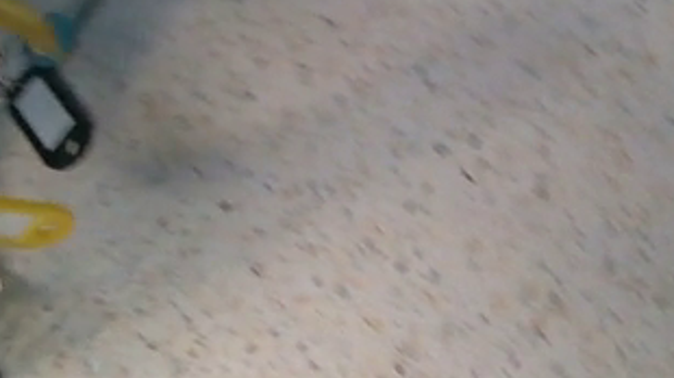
Prompt: Assess: is the black tag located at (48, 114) too wide for a finger spread of 3.7 centimeters? Return a boolean.
Response: false

Prompt: Up or down: where is the black tag in the image relative to the yellow-tagged key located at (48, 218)?
Response: up

Prompt: Centring the black tag horizontally in the frame: does it need to travel right or left?
Response: right

